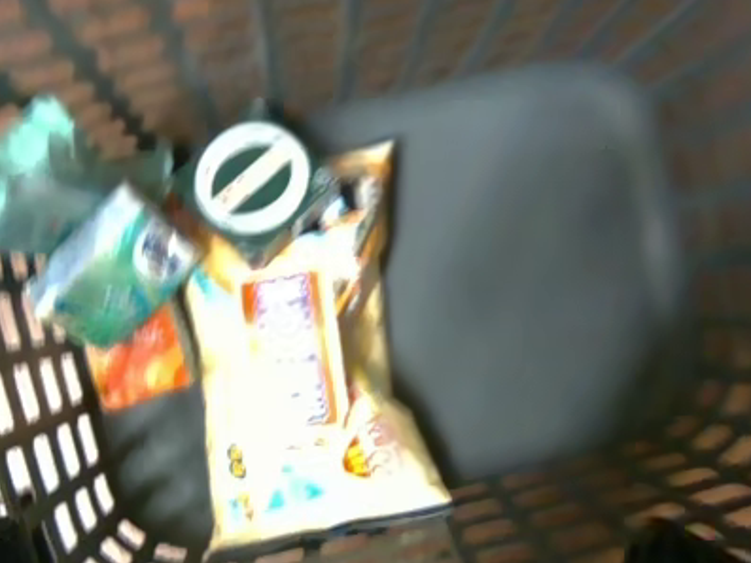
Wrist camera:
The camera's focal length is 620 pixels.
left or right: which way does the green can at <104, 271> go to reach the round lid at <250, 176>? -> right
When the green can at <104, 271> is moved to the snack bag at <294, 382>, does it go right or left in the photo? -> right
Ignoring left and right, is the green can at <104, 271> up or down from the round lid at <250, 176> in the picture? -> down
